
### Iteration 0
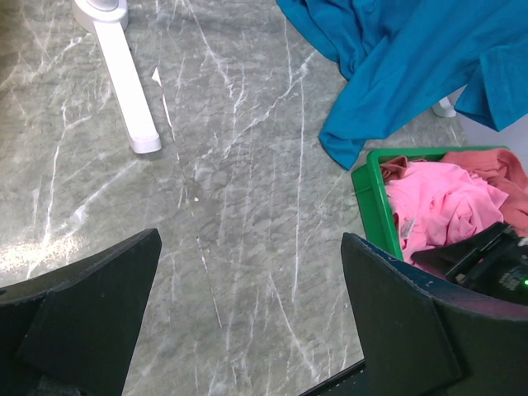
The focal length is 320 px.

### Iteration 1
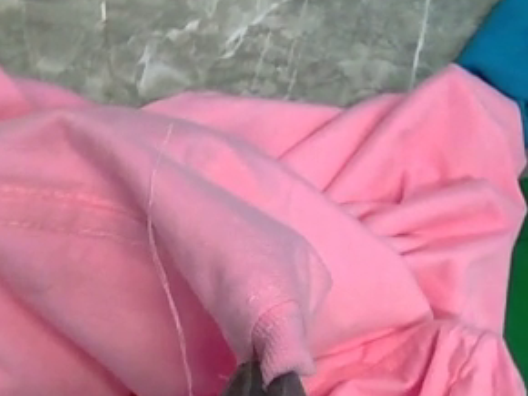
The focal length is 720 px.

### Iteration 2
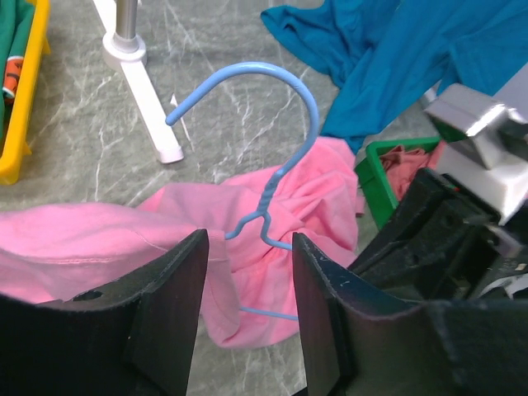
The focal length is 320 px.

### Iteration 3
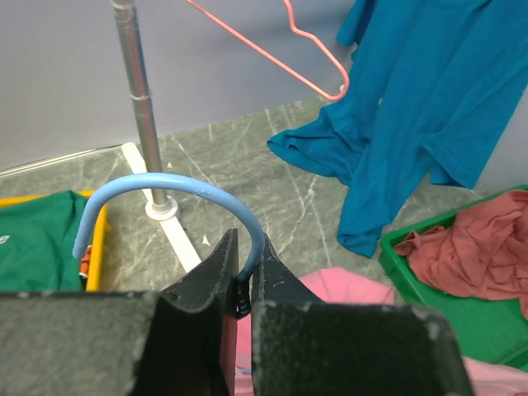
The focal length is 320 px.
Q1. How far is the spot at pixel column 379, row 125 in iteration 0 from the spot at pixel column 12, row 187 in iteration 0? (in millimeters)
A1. The distance separating the spot at pixel column 379, row 125 in iteration 0 and the spot at pixel column 12, row 187 in iteration 0 is roughly 463 mm.

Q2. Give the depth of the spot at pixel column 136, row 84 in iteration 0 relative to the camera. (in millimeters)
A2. The spot at pixel column 136, row 84 in iteration 0 is at a depth of 362 mm.

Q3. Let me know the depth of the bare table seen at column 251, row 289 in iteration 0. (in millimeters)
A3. The camera sees the bare table seen at column 251, row 289 in iteration 0 at a depth of 385 mm.

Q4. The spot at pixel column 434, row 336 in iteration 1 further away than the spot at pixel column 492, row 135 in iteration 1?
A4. Nope.

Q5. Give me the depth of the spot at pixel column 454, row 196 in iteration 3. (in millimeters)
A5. The estimated depth of the spot at pixel column 454, row 196 in iteration 3 from the camera is 680 mm.

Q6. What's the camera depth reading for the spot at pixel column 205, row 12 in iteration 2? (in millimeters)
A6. Measured from the camera, the spot at pixel column 205, row 12 in iteration 2 is 556 mm away.

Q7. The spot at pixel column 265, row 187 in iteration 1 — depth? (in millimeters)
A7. The estimated depth of the spot at pixel column 265, row 187 in iteration 1 from the camera is 257 mm.

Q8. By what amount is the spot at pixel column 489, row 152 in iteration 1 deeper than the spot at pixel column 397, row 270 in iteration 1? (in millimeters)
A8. The extra depth of the spot at pixel column 489, row 152 in iteration 1 over the spot at pixel column 397, row 270 in iteration 1 is 52 mm.

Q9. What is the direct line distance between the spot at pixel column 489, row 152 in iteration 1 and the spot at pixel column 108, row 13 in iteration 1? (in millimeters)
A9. Between the spot at pixel column 489, row 152 in iteration 1 and the spot at pixel column 108, row 13 in iteration 1, the distance is 189 mm.

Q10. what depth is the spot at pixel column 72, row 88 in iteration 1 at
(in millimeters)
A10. From where the picture was taken, the spot at pixel column 72, row 88 in iteration 1 is about 290 mm away.

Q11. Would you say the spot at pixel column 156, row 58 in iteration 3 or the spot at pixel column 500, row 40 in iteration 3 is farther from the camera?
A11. When the spot at pixel column 156, row 58 in iteration 3 and the spot at pixel column 500, row 40 in iteration 3 are compared by camera distance, the farther is the spot at pixel column 156, row 58 in iteration 3.

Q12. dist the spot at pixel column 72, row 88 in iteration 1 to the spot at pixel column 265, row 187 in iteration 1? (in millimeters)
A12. The straight-line distance between the spot at pixel column 72, row 88 in iteration 1 and the spot at pixel column 265, row 187 in iteration 1 is 90 mm.

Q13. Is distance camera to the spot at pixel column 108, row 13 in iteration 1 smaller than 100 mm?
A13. Nope.

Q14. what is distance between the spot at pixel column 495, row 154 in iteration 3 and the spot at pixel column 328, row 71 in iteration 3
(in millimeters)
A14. The 3D distance between the spot at pixel column 495, row 154 in iteration 3 and the spot at pixel column 328, row 71 in iteration 3 comes to 425 mm.

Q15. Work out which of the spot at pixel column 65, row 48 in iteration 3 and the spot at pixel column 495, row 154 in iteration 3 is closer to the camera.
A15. Checking the spot at pixel column 65, row 48 in iteration 3 against the spot at pixel column 495, row 154 in iteration 3, the one with less depth is the spot at pixel column 65, row 48 in iteration 3.

